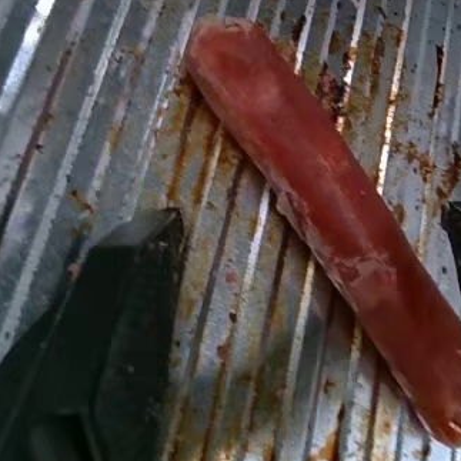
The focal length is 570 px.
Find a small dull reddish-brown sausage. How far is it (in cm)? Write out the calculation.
Pixel: (251, 87)
Edges: (312, 248), (383, 200)
Span in the image = √((383 − 312)² + (248 − 200)²) = 86 px
True span ≈ 1.7 cm
Distance = focal length × true span ÷ span in the image = 570 × 1.7 ÷ 86 = 11.3 cm
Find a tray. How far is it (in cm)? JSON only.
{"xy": [26, 112], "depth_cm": 9.9}
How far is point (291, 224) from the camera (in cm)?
11.8
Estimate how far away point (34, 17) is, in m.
0.103
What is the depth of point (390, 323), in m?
0.113
